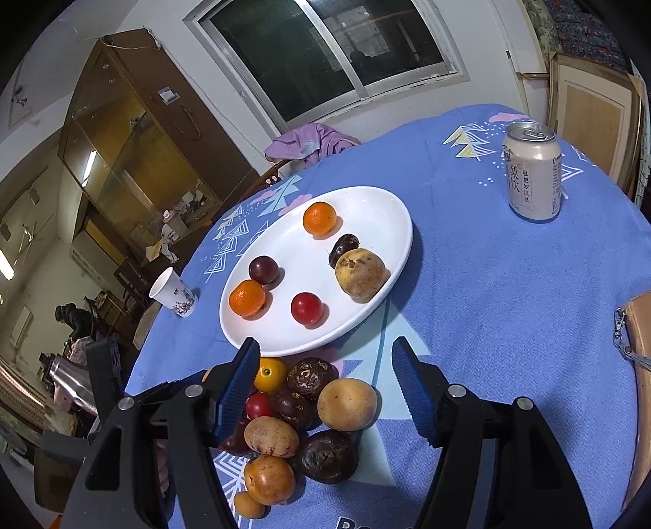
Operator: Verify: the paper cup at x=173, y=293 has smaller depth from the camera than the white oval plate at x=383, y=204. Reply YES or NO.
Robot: NO
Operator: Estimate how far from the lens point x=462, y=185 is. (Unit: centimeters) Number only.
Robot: 27.8
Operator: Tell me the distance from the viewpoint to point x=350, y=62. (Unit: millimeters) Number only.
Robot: 971
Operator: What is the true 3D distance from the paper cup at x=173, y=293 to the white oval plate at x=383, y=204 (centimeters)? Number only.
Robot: 38.2
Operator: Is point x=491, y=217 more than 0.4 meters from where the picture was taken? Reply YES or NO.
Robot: NO
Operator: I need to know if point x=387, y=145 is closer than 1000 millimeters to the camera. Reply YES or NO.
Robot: YES
